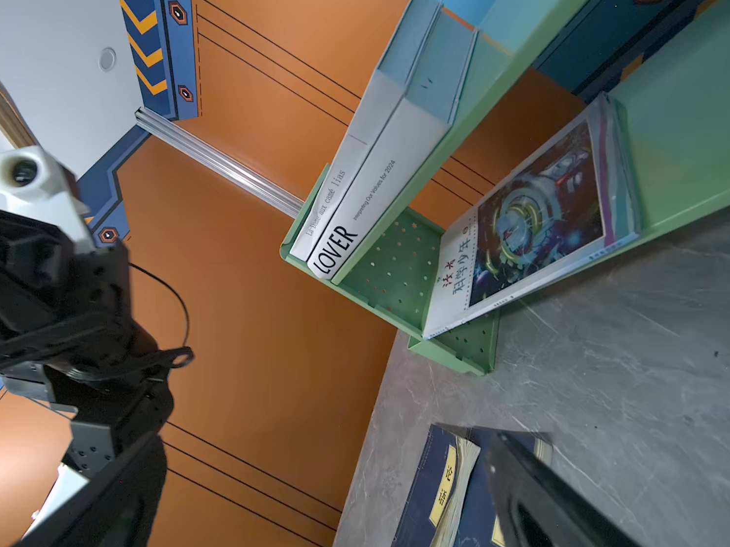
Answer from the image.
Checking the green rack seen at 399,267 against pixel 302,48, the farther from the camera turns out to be pixel 302,48.
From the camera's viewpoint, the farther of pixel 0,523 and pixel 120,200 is pixel 120,200.
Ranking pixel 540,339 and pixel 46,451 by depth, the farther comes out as pixel 46,451.
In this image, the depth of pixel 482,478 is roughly 44cm.
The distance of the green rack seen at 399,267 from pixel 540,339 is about 21cm.
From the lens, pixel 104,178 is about 81cm away.
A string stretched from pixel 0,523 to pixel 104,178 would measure 73cm.
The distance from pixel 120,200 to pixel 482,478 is 98cm.
